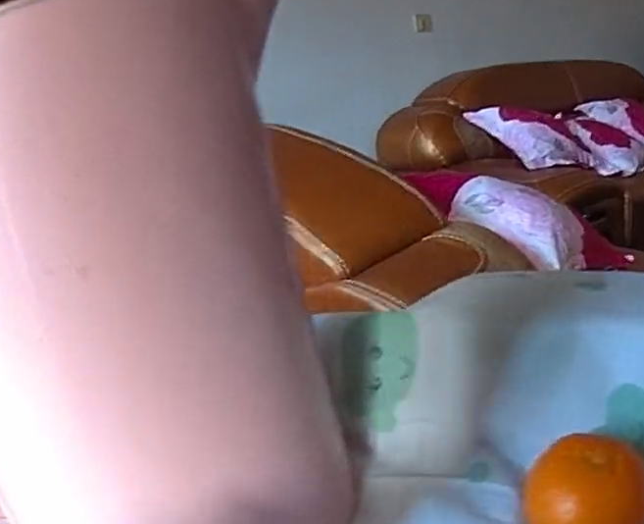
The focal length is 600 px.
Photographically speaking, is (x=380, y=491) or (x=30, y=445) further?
(x=380, y=491)

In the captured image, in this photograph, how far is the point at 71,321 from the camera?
0.146 meters

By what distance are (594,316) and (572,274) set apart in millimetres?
41

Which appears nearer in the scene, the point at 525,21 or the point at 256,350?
the point at 256,350

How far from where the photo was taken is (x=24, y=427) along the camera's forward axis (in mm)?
155

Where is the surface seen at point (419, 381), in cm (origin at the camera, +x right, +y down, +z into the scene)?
(4.1, 5.0, 24.9)

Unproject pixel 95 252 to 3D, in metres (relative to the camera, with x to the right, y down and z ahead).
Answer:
(-0.056, -0.004, 0.143)

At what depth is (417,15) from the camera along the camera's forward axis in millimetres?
2649

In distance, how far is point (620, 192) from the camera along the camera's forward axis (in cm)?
204.6

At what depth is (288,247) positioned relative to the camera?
0.203 meters

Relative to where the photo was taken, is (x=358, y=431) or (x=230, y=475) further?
(x=358, y=431)

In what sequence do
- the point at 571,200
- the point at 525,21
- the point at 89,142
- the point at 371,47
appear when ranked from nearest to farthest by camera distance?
the point at 89,142 < the point at 571,200 < the point at 371,47 < the point at 525,21

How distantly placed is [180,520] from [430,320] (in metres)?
0.136

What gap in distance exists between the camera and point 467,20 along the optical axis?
279.8 centimetres

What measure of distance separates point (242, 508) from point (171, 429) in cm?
3.8

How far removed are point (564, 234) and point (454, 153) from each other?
120.1cm

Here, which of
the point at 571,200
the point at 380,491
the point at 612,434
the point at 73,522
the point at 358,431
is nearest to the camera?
the point at 73,522

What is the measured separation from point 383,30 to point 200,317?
8.720 ft

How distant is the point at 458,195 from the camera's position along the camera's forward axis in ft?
4.262

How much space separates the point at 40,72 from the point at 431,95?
263.8cm

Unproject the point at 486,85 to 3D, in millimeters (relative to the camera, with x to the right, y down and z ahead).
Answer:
(726, -832, 2597)

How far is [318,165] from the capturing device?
1.147m

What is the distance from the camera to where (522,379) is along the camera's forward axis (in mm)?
227
